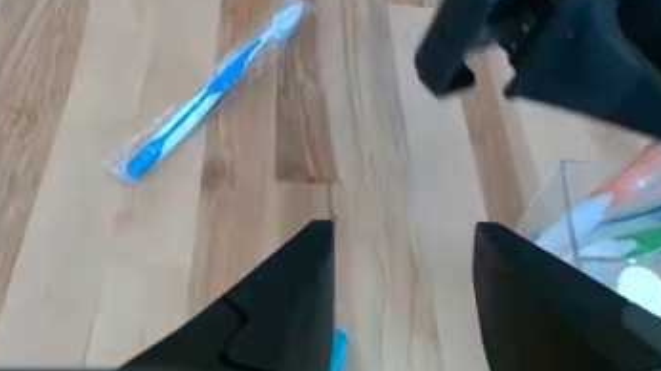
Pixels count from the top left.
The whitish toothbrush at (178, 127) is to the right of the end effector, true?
No.

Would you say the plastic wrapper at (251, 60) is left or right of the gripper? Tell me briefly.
Looks like left.

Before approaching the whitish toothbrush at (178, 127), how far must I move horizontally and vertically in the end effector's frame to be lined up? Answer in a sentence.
Move 4.5 inches to the left and 2.8 inches down.

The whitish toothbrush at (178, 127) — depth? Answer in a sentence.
I'd estimate 15.0 inches.

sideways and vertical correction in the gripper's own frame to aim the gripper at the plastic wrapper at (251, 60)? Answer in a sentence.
Aligning the claw with the plastic wrapper at (251, 60) in the gripper frame takes 3.0 inches to the left and 1.8 inches down.

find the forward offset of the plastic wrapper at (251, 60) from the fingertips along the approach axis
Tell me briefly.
Roughly 13.0 inches ahead of the tips.

